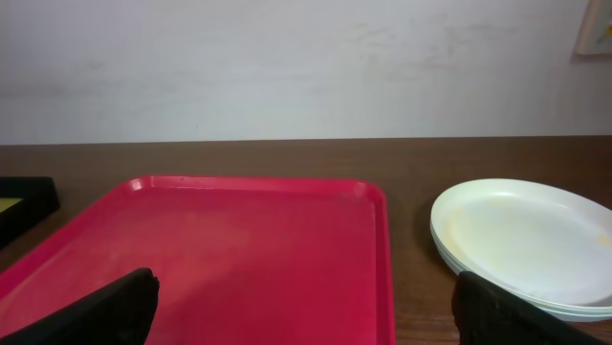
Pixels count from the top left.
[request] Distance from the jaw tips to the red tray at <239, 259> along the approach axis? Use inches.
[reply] 8.0 in
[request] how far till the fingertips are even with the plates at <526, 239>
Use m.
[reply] 0.202 m
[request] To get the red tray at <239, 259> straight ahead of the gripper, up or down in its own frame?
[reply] down
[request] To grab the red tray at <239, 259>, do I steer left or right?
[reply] left
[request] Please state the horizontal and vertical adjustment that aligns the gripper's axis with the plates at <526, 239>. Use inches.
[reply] right 9.4 in / down 5.2 in
